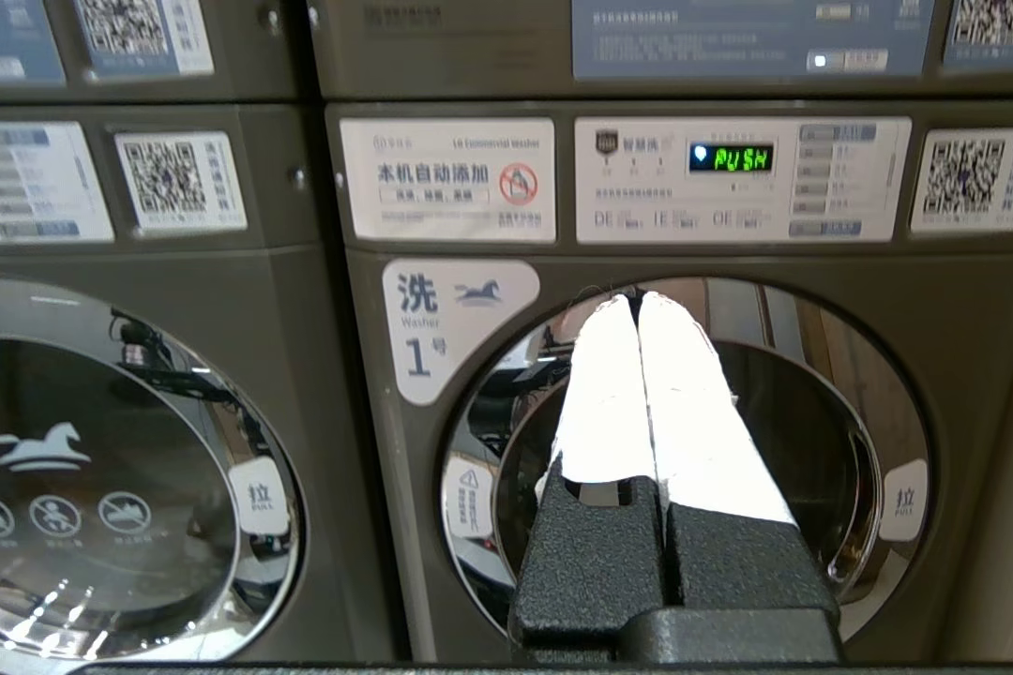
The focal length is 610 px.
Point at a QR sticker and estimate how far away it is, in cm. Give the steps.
Location: (130, 34)
Opposite edges: (85, 28), (164, 28)
Span in the image = 164 − 85 = 79 px
Real span ≈ 6.2 cm
Distance from the camera = focal length × real span / span in the image = 610 × 6.2 / 79 = 47.9 cm
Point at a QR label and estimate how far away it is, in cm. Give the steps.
Location: (977, 176)
Opposite edges: (978, 129), (978, 231)
Span in the image = 231 − 129 = 102 px
Real span ≈ 8.9 cm
Distance from the camera = focal length × real span / span in the image = 610 × 8.9 / 102 = 53.2 cm
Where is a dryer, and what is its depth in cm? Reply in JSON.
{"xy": [181, 509], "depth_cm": 69.0}
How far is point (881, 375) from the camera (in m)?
0.613
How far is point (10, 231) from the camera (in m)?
0.554
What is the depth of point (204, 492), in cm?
68.3
